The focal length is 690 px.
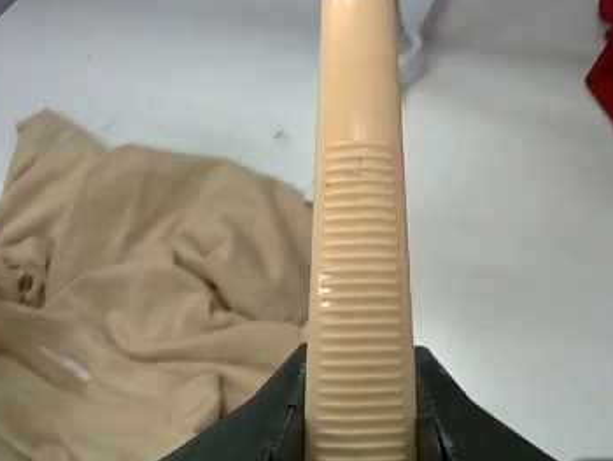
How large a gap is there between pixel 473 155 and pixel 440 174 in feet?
0.110

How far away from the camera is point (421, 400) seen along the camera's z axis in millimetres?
108

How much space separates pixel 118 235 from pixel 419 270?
25.1 cm

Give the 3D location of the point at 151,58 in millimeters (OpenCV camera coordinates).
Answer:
(-167, -186, 774)

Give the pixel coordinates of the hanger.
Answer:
(356,195)

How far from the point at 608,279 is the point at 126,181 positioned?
15.43 inches

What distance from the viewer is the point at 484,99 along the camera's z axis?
60.5 cm

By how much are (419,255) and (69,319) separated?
0.268m

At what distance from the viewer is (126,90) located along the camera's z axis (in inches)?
29.51

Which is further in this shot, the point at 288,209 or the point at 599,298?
the point at 288,209

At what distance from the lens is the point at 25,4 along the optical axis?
922 millimetres

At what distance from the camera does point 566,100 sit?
0.578m

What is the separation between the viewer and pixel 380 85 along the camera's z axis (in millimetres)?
115

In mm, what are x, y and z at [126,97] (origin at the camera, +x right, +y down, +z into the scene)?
(-185, -138, 740)

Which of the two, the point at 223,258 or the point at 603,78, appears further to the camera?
the point at 603,78

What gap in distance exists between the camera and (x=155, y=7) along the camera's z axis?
839 mm

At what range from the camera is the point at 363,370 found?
0.099m

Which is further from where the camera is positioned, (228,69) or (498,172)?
(228,69)
